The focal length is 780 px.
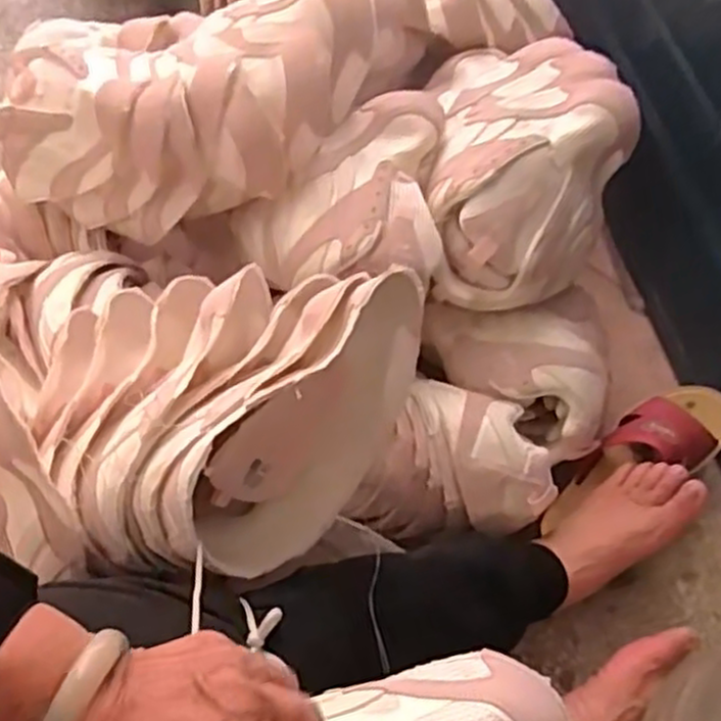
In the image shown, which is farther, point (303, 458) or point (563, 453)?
point (563, 453)

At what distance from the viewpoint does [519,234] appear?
71.6 cm

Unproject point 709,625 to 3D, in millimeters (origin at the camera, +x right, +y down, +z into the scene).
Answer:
(337, 259, 756)

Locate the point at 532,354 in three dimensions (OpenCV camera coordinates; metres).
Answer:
(0.159, -0.001, 0.756)

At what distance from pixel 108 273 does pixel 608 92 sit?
479 mm

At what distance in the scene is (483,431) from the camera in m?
0.70

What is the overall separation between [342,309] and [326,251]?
0.700 feet

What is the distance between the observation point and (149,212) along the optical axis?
748 millimetres

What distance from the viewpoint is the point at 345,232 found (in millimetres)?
697

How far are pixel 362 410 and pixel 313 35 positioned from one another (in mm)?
313

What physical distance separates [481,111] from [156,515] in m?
0.50

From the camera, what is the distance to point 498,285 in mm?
745

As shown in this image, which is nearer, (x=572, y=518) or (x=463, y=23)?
(x=572, y=518)

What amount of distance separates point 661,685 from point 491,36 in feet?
2.16

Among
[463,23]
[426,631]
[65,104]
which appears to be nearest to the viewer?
[426,631]

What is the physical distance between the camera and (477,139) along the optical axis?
2.468 ft

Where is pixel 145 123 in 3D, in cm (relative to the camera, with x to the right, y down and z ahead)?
(-18.3, -19.5, 68.8)

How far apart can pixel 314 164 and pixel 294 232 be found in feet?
0.23

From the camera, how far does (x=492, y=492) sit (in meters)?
0.69

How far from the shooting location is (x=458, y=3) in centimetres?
86.0

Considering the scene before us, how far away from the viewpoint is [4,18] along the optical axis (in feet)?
4.16

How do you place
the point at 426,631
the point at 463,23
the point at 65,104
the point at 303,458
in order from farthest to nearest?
the point at 463,23 → the point at 65,104 → the point at 303,458 → the point at 426,631

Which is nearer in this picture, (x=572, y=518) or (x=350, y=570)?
(x=350, y=570)
